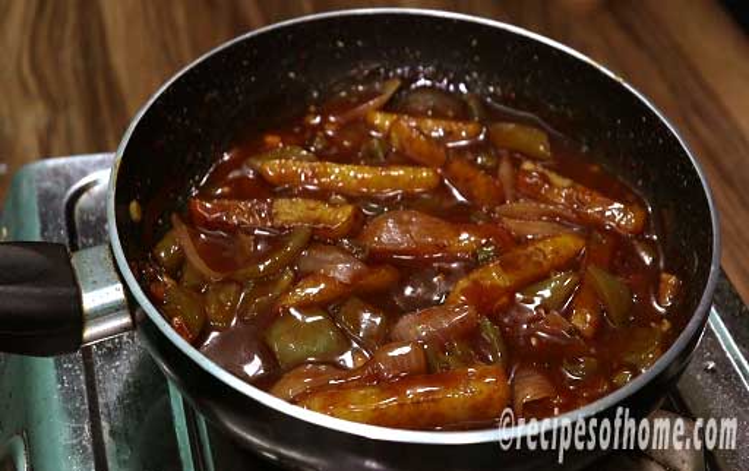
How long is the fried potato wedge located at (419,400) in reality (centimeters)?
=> About 8.1 cm.
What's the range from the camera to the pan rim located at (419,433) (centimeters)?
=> 46.2 cm.
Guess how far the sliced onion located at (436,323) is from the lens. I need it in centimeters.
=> Somewhere near 54.4 cm.
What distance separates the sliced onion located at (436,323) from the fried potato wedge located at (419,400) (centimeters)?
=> Close to 5.2 cm.
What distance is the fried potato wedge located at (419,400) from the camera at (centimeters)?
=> Somewhere near 49.9 cm.
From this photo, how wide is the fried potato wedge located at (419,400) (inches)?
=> Somewhere near 0.8 in.
